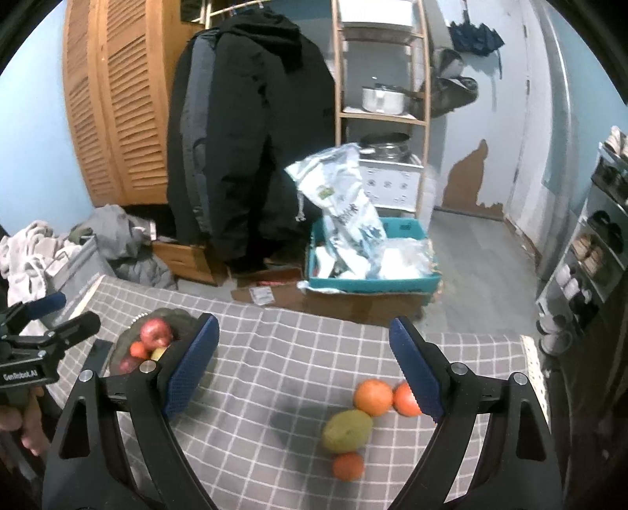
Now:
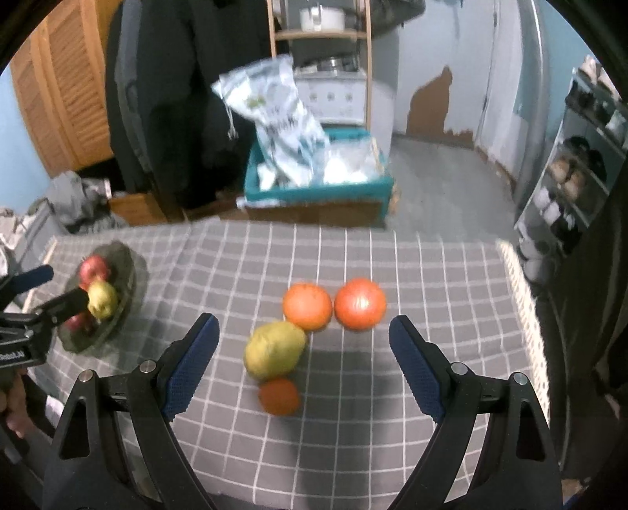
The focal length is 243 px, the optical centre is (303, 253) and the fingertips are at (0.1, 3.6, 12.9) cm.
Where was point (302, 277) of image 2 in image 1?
[367, 372]
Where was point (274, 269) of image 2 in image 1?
[342, 363]
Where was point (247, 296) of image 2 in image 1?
[319, 385]
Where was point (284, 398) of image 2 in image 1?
[354, 468]
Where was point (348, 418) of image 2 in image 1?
[396, 480]
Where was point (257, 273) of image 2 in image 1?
[328, 365]
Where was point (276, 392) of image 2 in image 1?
[345, 463]
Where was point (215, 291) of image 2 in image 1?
[290, 378]
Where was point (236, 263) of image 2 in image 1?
[308, 354]
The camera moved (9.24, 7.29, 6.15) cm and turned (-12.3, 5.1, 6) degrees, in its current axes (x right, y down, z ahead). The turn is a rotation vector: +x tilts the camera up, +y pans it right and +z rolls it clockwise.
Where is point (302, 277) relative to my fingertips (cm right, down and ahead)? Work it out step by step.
In image 1: (367, 372)
Lens distortion: too large to triangulate
Depth ≈ 35.9 cm
Right of the camera = (x − centre x) × depth / focal length = (302 − 303) × 35.9 / 243 = -0.1 cm
Down from the camera = (y − centre y) × depth / focal length = (277 − 253) × 35.9 / 243 = 3.5 cm
Offset = (right, down, depth) − fingertips = (-0.1, 3.5, 35.9) − (0.1, 3.6, 12.9) = (-0.2, -0.1, 23.0) cm
Between the fingers? no
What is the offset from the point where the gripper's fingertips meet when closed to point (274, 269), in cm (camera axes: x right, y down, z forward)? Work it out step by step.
In image 1: (342, 363)
Lens distortion: too large to triangulate
Depth ≈ 36.8 cm
Right of the camera = (x − centre x) × depth / focal length = (274 − 303) × 36.8 / 243 = -4.4 cm
Down from the camera = (y − centre y) × depth / focal length = (269 − 253) × 36.8 / 243 = 2.4 cm
Offset = (right, down, depth) − fingertips = (-4.4, 2.4, 36.8) − (0.1, 3.6, 12.9) = (-4.5, -1.2, 23.9) cm
Between the fingers? no
